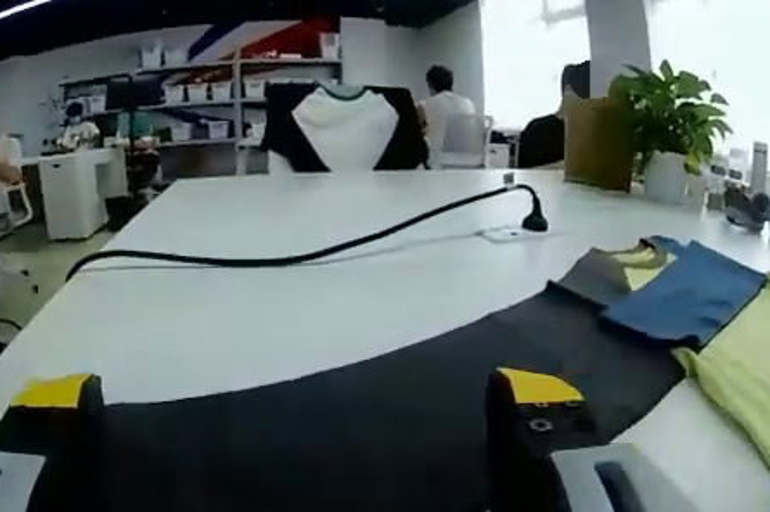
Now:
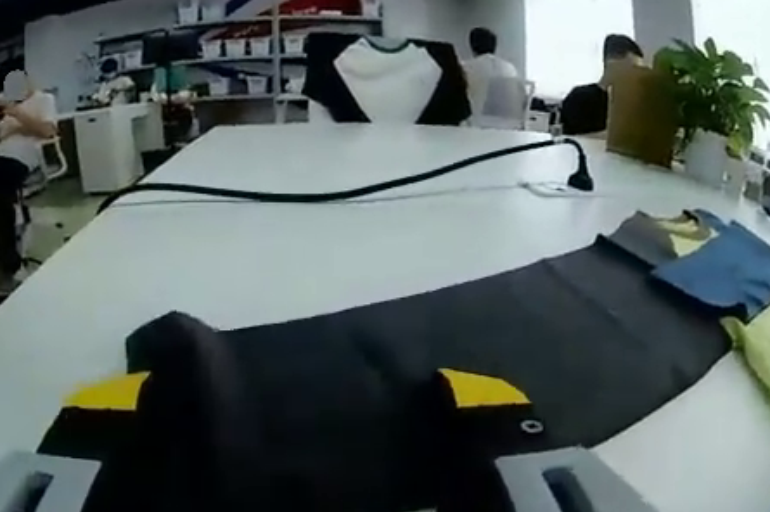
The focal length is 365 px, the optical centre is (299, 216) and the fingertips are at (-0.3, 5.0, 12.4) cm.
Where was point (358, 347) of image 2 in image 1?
[315, 411]
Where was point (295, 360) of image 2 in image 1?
[258, 424]
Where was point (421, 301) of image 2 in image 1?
[374, 365]
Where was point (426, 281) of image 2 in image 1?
[379, 344]
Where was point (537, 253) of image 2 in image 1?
[487, 306]
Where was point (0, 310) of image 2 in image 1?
out of view
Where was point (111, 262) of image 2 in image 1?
[83, 331]
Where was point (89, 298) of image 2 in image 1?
[65, 368]
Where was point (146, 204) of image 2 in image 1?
[114, 270]
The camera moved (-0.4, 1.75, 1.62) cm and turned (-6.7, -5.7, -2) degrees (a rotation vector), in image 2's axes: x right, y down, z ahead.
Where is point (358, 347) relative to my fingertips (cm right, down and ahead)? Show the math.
In image 1: (315, 411)
Lens distortion: too large to triangulate
Estimated depth: about 13.8 cm
Right of the camera: about 2.4 cm
Down from the camera: about 5.3 cm
Offset = (right, down, depth) - fingertips = (2.4, 5.3, 13.8) - (-0.3, 5.0, 12.4) = (2.7, 0.3, 1.4) cm
Between the fingers? maybe
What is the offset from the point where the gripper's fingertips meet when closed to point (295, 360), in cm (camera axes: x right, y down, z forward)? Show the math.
In image 1: (258, 424)
Lens distortion: too large to triangulate
Estimated depth: about 13.2 cm
Right of the camera: about -0.2 cm
Down from the camera: about 5.5 cm
Offset = (right, down, depth) - fingertips = (-0.2, 5.5, 13.2) - (-0.3, 5.0, 12.4) = (0.1, 0.5, 0.8) cm
Between the fingers? maybe
